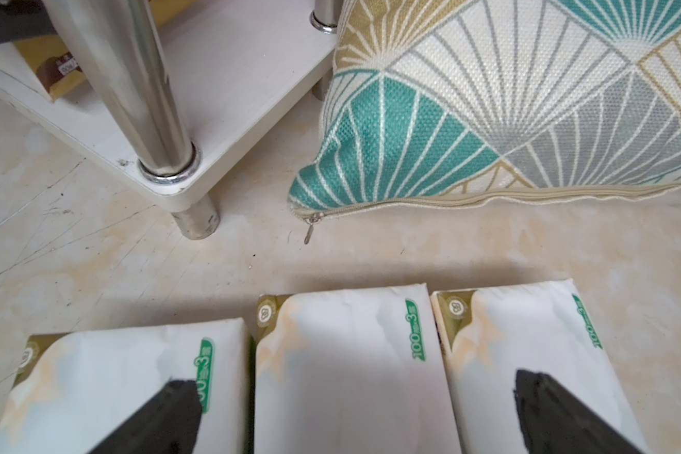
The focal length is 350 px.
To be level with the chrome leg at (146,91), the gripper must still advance 8.3 cm.
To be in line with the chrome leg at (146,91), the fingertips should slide 8.7 cm left.
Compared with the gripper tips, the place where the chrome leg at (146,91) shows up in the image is higher.
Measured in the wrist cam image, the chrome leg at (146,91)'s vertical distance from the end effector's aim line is 6.4 cm up.
